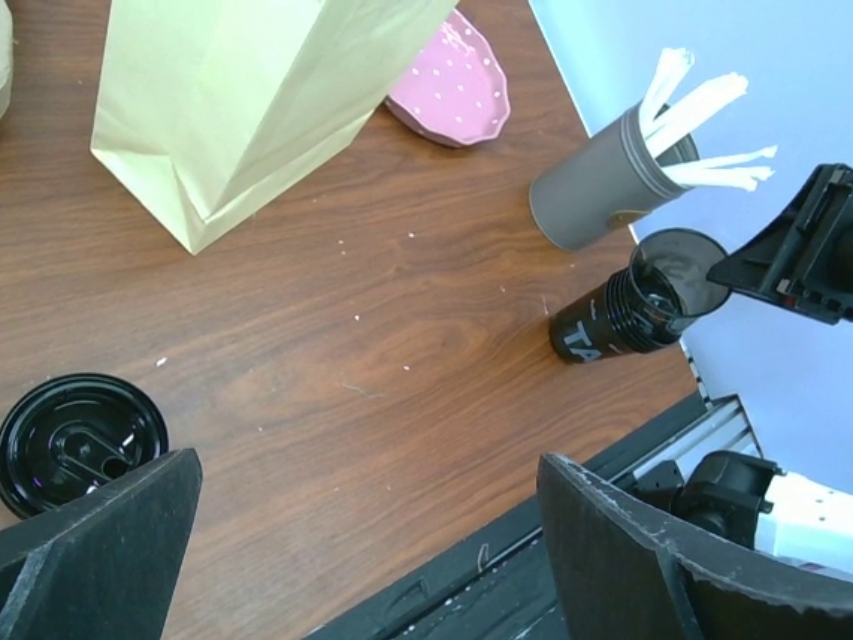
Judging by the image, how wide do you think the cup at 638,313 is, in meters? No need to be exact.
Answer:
approximately 0.09 meters
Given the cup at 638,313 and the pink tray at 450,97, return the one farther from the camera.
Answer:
the pink tray
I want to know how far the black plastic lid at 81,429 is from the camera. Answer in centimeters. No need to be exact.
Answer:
approximately 35 centimeters
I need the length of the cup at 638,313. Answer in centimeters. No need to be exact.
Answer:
approximately 19 centimeters
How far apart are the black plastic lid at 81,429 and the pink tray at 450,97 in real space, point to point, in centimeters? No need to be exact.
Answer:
approximately 53 centimeters
